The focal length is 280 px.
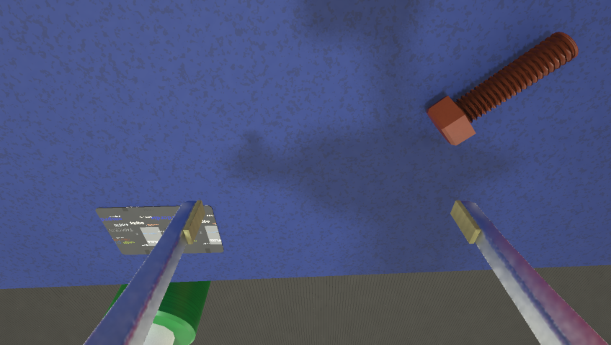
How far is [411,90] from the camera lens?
0.159 m

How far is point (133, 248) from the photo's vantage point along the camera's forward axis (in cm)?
23.3

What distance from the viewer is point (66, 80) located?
152 mm

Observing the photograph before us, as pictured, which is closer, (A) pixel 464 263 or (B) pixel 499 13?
(B) pixel 499 13

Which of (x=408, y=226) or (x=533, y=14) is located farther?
(x=408, y=226)

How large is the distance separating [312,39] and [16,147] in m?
0.195

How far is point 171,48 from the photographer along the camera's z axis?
144 millimetres

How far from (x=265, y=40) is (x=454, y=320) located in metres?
2.686

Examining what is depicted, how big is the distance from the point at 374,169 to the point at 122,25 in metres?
0.163

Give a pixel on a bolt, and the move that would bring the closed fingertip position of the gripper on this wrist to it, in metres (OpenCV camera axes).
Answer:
[500, 87], offset (0.090, -0.056, 0.038)

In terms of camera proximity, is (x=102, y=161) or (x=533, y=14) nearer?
(x=533, y=14)

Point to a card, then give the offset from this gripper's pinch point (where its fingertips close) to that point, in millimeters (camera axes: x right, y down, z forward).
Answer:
(150, 226), offset (-130, 30, 115)

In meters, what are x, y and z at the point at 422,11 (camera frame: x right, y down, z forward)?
(0.057, -0.079, 0.136)

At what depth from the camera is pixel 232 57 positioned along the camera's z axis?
147mm

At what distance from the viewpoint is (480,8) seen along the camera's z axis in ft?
0.447

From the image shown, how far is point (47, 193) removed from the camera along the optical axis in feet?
0.648

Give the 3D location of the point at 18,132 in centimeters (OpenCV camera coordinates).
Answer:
(-17.5, -2.4, 17.0)

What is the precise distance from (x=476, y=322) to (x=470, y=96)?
8.968 feet

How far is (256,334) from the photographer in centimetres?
226.7
